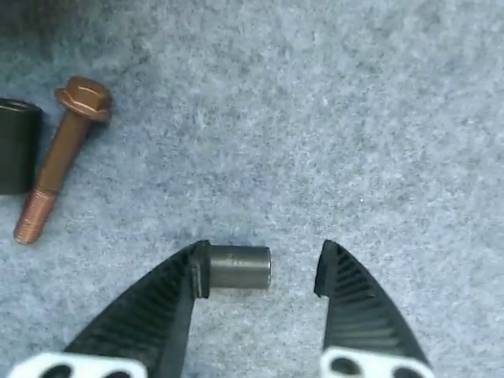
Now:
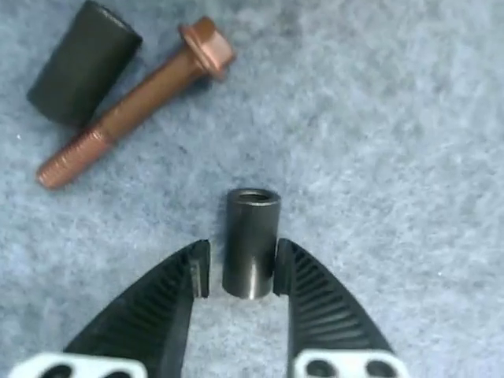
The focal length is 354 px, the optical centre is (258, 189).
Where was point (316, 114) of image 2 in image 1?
[194, 112]
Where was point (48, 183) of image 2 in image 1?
[24, 240]
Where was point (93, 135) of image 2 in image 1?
[37, 194]
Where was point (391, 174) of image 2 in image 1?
[279, 134]
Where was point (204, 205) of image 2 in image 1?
[145, 215]
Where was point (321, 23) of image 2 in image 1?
[166, 41]
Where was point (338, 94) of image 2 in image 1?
[205, 89]
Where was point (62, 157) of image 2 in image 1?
[24, 218]
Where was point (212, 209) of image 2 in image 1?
[153, 215]
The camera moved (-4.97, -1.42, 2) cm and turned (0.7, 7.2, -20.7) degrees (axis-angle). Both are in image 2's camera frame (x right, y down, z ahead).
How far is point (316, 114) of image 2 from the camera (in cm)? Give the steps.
In image 1: (194, 112)
Lens distortion: small
With the camera's turn undone = (194, 112) rotated by (-0.7, -7.2, 20.7) degrees = (180, 88)
Parallax in x = 180 - 316 = -136 px
Pixels from centre = 180 - 258 = -78 px
Depth = (focal length · move right - pixels from centre · move ahead) / parallax = (354 · (-4.97) - (-78) · 2) / (-136) = (-1759.38 - (-156)) / (-136) = -1603.38 / (-136) = 11.8 cm
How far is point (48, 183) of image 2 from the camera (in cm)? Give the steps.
In image 1: (24, 240)
Lens distortion: small
With the camera's turn undone = (24, 240) rotated by (-0.7, -7.2, 20.7) degrees = (-50, 146)
Parallax in x = -50 - 48 = -98 px
Pixels from centre = -50 - 258 = -308 px
Depth = (focal length · move right - pixels from centre · move ahead) / parallax = (354 · (-4.97) - (-308) · 2) / (-98) = (-1759.38 - (-616)) / (-98) = -1143.38 / (-98) = 11.7 cm
